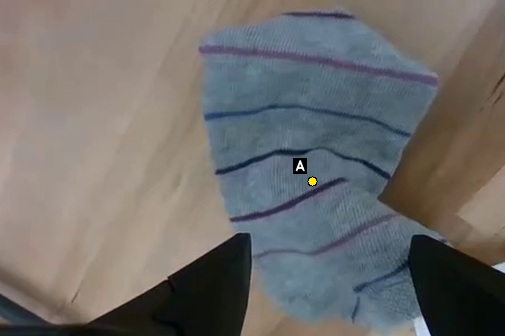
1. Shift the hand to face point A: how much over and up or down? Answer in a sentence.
Move the gripper 5 millimeters left and 15 millimeters up.
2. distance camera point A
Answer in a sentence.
Point A sits about 130 millimeters away.
